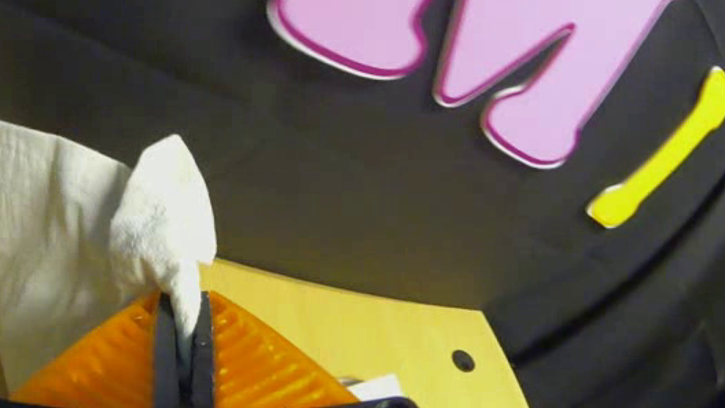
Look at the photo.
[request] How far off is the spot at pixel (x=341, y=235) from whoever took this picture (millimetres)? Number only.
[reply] 461
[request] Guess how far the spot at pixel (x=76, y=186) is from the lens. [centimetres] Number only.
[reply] 13.6
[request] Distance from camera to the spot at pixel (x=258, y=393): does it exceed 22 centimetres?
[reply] no
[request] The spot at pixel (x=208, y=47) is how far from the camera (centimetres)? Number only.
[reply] 25.6
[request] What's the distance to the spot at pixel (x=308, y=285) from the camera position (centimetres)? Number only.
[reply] 56.5
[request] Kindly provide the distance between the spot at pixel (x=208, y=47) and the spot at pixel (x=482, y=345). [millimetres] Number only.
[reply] 664
